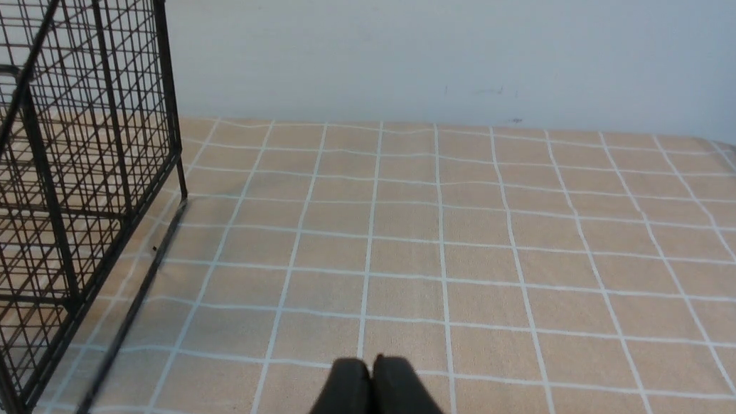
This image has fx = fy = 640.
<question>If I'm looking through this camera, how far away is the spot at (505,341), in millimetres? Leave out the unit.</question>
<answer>366</answer>
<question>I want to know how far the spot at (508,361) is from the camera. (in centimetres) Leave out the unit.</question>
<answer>35.2</answer>
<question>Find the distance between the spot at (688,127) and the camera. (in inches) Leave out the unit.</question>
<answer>24.5</answer>
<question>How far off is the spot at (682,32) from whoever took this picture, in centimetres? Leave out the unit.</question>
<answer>57.6</answer>
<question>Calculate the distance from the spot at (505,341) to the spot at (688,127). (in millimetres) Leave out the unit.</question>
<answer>371</answer>
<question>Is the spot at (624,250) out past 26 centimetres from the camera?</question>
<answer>Yes.</answer>
